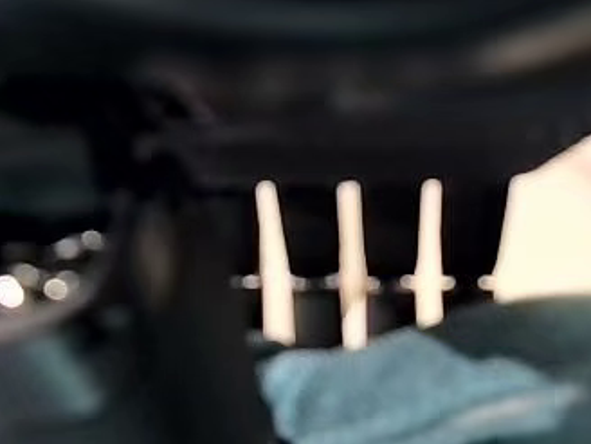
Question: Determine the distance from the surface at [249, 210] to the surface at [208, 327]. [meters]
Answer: 0.074 m

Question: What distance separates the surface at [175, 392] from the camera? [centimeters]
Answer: 7.0 cm

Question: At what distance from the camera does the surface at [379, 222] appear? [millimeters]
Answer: 164 mm

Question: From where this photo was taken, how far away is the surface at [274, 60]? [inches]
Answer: 2.1 in

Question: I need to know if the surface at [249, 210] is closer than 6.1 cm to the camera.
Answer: nope

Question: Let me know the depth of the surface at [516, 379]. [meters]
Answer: 0.100 m

